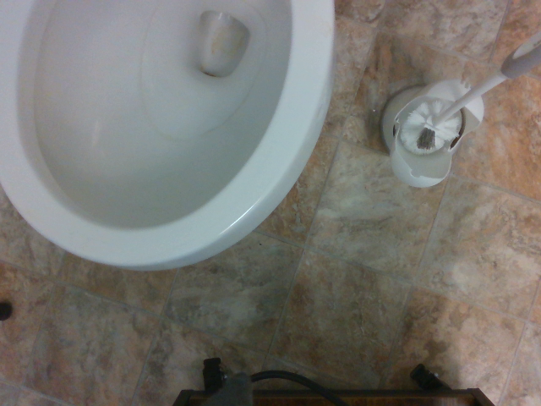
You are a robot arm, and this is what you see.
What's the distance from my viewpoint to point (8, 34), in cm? 52.2 centimeters.
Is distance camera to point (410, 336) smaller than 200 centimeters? Yes.
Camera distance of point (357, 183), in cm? 92.4 centimeters.
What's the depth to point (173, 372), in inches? 36.9 inches.
